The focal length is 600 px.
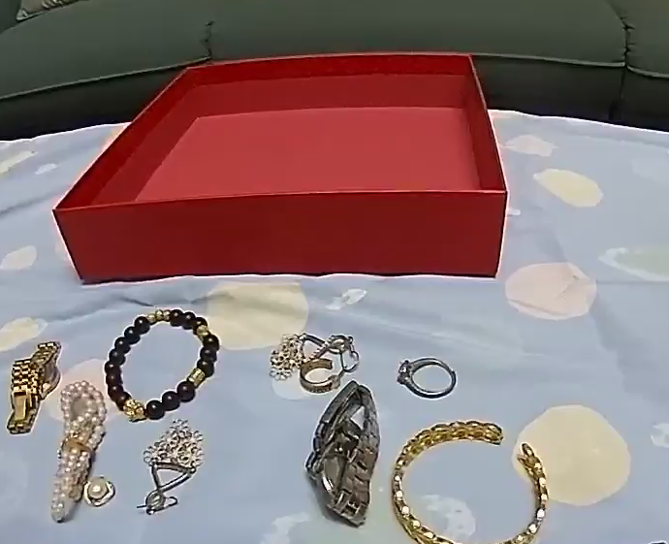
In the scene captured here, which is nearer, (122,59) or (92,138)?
(92,138)

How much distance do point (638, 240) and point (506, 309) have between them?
0.365 ft

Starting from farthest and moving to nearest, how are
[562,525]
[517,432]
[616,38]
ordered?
[616,38], [517,432], [562,525]

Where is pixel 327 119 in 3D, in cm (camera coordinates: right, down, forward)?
(-0.7, -12.5, 47.9)

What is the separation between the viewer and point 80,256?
1.047 feet

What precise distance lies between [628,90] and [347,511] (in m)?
0.942

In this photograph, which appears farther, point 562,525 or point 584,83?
point 584,83

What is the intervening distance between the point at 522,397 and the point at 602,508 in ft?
0.198

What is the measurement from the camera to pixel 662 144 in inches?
16.70

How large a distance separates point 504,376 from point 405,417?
0.048m

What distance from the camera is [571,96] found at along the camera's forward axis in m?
0.927

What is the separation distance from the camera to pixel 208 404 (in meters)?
0.249

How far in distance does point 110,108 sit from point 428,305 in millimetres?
960

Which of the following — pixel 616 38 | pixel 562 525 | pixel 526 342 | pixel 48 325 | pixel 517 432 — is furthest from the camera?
pixel 616 38

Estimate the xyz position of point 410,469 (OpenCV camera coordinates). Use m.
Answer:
(0.028, 0.074, 0.213)

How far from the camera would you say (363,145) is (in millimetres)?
434

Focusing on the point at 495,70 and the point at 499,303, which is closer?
the point at 499,303

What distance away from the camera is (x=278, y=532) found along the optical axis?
0.196 metres

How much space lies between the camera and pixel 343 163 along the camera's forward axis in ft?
1.356

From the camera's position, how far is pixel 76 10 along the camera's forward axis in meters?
1.171

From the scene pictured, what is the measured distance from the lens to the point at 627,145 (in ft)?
1.379

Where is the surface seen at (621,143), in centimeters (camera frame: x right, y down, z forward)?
(22.0, -10.9, 42.4)

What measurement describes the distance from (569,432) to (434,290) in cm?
10.2
